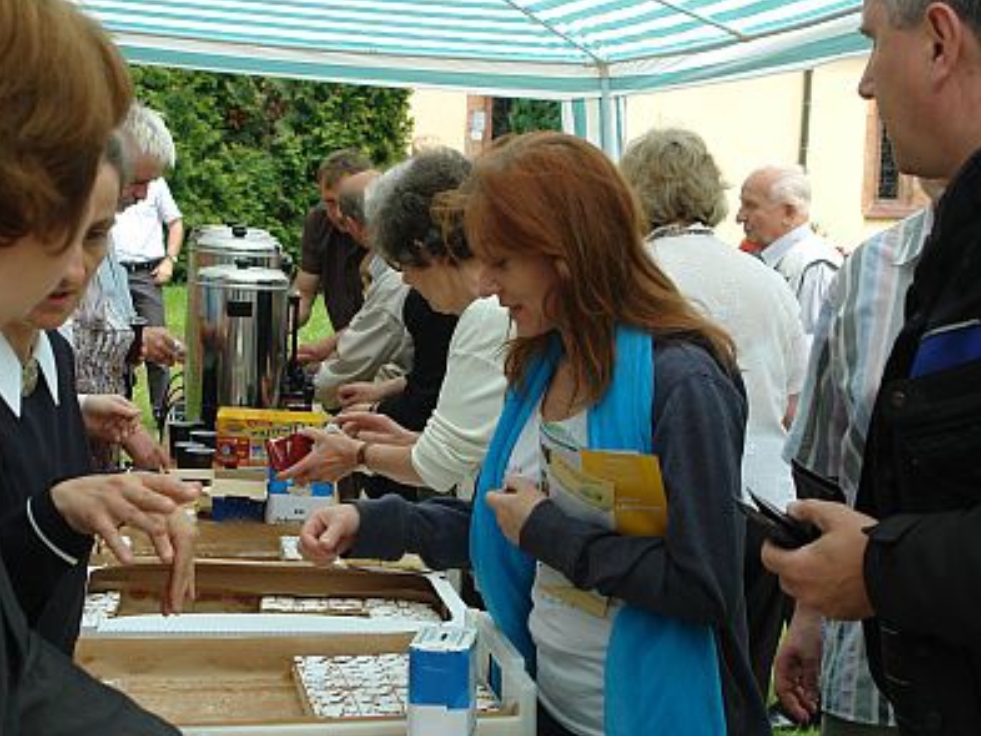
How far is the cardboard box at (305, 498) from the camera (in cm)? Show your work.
Opposite edges: (265, 499), (337, 499)
True span ≈ 17.2 cm
Span in pixels = 337 - 265 = 72 px
Focal length ≈ 1480 px
Distance = focal length × true span / span in pixels = 1480 × 17.2 / 72 = 353.6 cm
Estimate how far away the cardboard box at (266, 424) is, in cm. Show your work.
Opposite edges: (216, 417), (326, 422)
True span ≈ 27.5 cm
Span in pixels = √((326 - 216)² + (422 - 417)²) = 110 px
Distance = focal length × true span / span in pixels = 1480 × 27.5 / 110 = 370.0 cm
